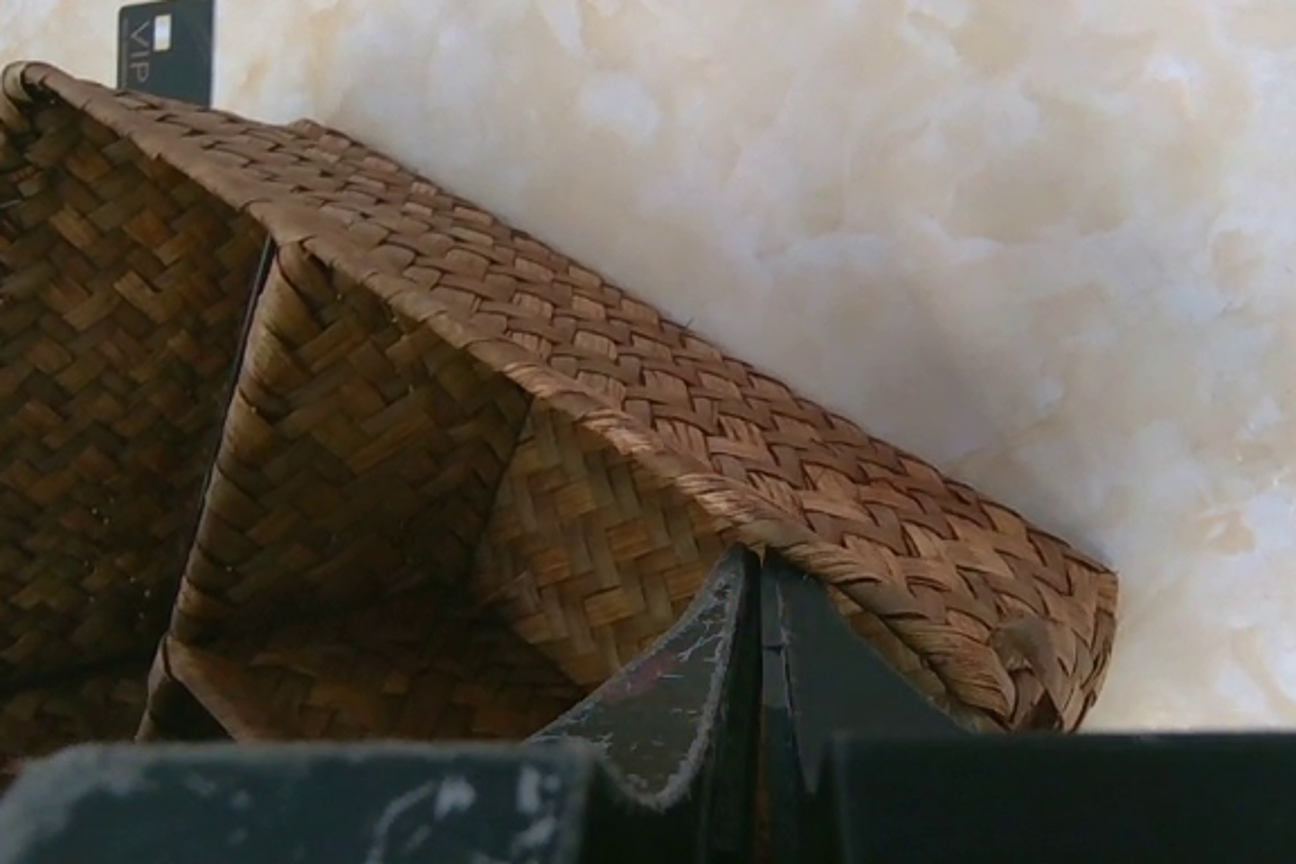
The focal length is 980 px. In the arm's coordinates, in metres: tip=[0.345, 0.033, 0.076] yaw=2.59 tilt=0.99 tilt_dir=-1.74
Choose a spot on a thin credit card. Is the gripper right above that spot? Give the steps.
Thin credit card: pixel (160, 25)
Spot straight below the gripper: (916, 531)
Offset right in the picture ≈ -0.261 m
Offset up in the picture ≈ 0.155 m
Picture right, in the arm's axes = (cos(yaw), sin(yaw)) = (cos(2.59), sin(2.59)) = (-0.852, 0.524)
Picture up, in the arm's axes = (-sin(yaw), cos(yaw)) = (-0.524, -0.852)
Move = offset right · picture right + offset up · picture up = -0.261 · (-0.852, 0.524) + 0.155 · (-0.524, -0.852) = (0.141, -0.269) m
Target = tip + move = (0.345, 0.033) + (0.141, -0.269) = (0.486, -0.236) m
Length of the move = √(0.141² + (-0.269)²) = 0.304 m
Lined up (within 0.02 m)? 0.304 ≥ 0.02, so no
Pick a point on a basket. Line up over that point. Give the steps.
Basket: pixel (347, 475)
Spot straight below the gripper: (916, 531)
Offset right in the picture ≈ -0.117 m
Offset up in the picture ≈ 0.010 m
Picture right, in the arm's axes = (cos(yaw), sin(yaw)) = (cos(2.59), sin(2.59)) = (-0.852, 0.524)
Picture up, in the arm's axes = (-sin(yaw), cos(yaw)) = (-0.524, -0.852)
Move = offset right · picture right + offset up · picture up = -0.117 · (-0.852, 0.524) + 0.010 · (-0.524, -0.852) = (0.094, -0.070) m
Target = tip + move = (0.345, 0.033) + (0.094, -0.070) = (0.439, -0.037) m
Length of the move = √(0.094² + (-0.070)²) = 0.117 m
Lined up to begin with (within 0.02 m)? 0.117 ≥ 0.02, so no
